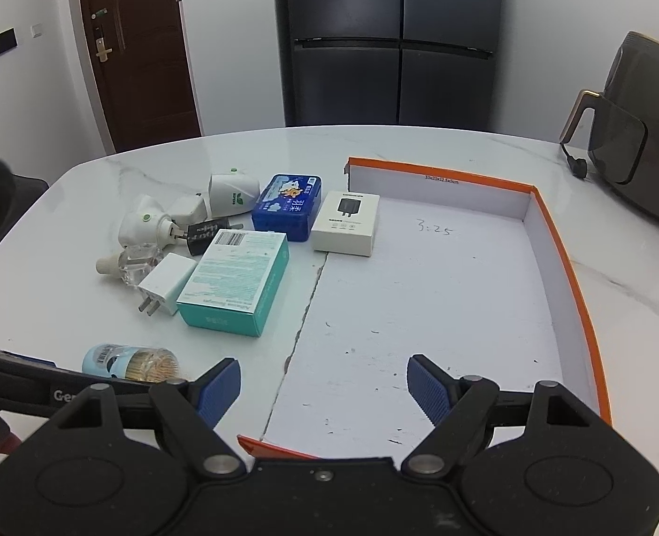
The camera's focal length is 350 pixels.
<question>Along the viewing direction, how far away is the point at (572, 185)?
1) 47 cm 2) 24 cm</question>
<answer>1)</answer>
<question>Determine whether the point at (405, 23) is positioned at a distance of less than 220 cm from the camera.
1) No 2) Yes</question>
<answer>2)</answer>
<question>What is the Euclidean distance between the orange-rimmed shallow cardboard tray @ (570, 278) and the point at (486, 245)?
1) 23 cm 2) 16 cm 3) 11 cm</question>
<answer>3)</answer>
<question>Estimate how far from the lens the point at (102, 27) is.
1) 156 cm 2) 110 cm 3) 78 cm 4) 55 cm</question>
<answer>1)</answer>
<question>Please verify whether the lens is less than 15 cm from the orange-rimmed shallow cardboard tray @ (570, 278).
1) Yes 2) No</question>
<answer>2)</answer>
<question>Which is more close to camera, the point at (96, 395) or the point at (345, 349)?
1) the point at (345, 349) 2) the point at (96, 395)</question>
<answer>2)</answer>
<question>Could you estimate how far the point at (61, 124) is from the camera?
1) 42 cm 2) 81 cm 3) 159 cm</question>
<answer>3)</answer>
<question>Find the distance between the point at (486, 245) and the camera.
1) 16 cm 2) 35 cm</question>
<answer>2)</answer>
